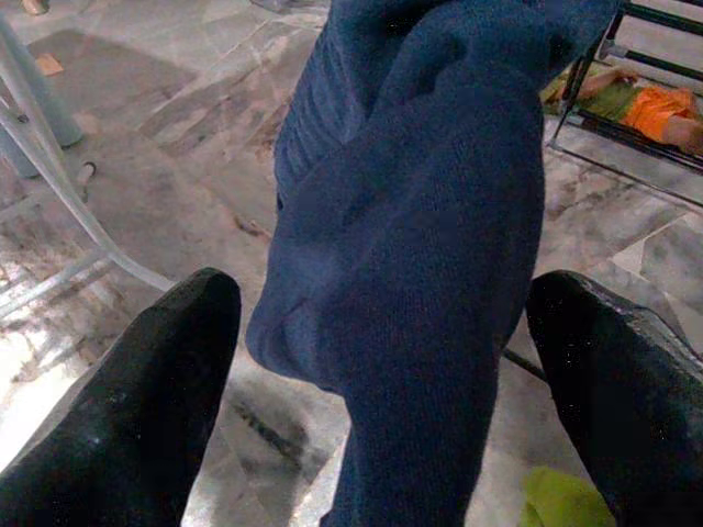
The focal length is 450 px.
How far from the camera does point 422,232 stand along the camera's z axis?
67 millimetres

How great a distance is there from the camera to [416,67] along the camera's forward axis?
0.085 m

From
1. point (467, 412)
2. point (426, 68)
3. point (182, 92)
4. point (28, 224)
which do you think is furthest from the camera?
point (182, 92)

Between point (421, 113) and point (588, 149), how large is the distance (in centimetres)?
123.0

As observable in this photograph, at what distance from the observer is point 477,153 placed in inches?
2.67

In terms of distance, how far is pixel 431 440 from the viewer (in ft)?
0.190

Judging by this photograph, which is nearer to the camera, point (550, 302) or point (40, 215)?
point (550, 302)

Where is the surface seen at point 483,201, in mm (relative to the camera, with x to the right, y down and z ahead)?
(20, -9, 66)

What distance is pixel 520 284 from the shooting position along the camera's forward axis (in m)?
0.070

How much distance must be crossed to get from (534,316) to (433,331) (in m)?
0.043

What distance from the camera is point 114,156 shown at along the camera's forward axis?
1.044m

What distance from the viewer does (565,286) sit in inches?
3.40

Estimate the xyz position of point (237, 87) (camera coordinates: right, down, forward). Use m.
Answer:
(-0.319, -0.476, 1.224)

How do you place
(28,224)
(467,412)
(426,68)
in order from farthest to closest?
(28,224), (426,68), (467,412)

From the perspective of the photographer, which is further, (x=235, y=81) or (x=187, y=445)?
(x=235, y=81)

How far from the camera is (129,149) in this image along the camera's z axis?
105.8cm

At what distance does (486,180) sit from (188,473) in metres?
0.066

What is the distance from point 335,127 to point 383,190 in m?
0.054

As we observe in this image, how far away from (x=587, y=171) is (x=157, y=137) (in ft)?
3.496

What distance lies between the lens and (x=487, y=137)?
0.224 ft

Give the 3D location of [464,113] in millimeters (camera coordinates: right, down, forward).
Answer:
(18, -24, 72)

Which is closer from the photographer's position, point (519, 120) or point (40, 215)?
point (519, 120)

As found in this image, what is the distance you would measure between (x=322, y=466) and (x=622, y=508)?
0.681 m
